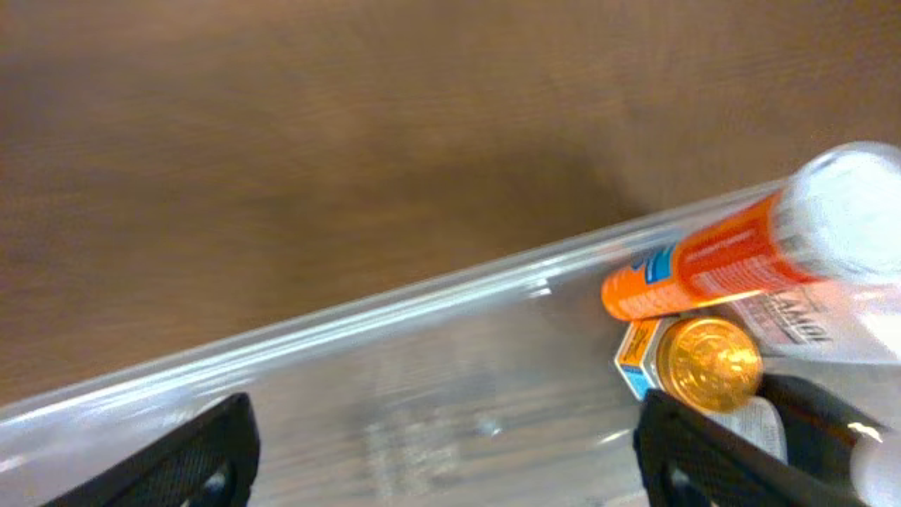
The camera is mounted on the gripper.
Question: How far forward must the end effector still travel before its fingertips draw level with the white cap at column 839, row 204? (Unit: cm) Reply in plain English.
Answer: Still 4.3 centimetres.

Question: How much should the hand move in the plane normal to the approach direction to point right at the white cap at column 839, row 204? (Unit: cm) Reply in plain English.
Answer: Go 10.4 centimetres to the right and 3.1 centimetres up.

